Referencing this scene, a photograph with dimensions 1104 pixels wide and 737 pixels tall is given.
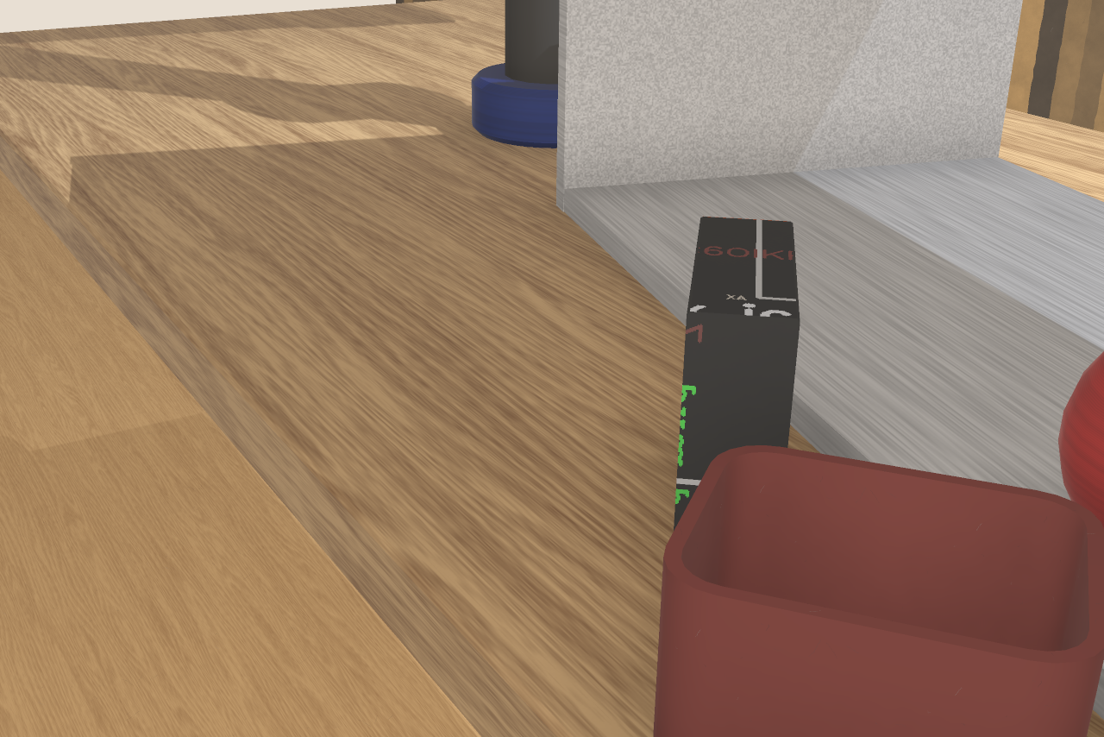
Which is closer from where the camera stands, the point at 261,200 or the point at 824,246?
the point at 824,246

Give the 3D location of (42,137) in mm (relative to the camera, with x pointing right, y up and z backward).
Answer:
(-309, 140, -797)

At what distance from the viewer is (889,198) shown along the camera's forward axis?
0.661m

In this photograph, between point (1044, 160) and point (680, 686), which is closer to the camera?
point (680, 686)

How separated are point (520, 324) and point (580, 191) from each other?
0.154 m

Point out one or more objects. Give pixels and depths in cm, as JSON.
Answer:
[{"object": "tray", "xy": [883, 570], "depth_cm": 32.8}]

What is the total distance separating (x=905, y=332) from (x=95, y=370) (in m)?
2.535

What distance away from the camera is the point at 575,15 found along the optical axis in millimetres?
635

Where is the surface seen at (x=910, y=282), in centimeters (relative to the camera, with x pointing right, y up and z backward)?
(15.0, 3.6, -54.9)

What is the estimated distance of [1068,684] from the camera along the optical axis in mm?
251

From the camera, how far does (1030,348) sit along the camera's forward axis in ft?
1.594

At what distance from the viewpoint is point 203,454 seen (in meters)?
2.443

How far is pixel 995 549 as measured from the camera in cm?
31.6

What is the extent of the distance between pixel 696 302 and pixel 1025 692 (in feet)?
0.437

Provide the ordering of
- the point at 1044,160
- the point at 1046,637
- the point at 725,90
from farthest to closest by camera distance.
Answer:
the point at 1044,160 → the point at 725,90 → the point at 1046,637

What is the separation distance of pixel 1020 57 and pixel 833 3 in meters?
2.796

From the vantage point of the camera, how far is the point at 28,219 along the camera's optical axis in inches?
146.60

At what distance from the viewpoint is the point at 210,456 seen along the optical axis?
2434 mm
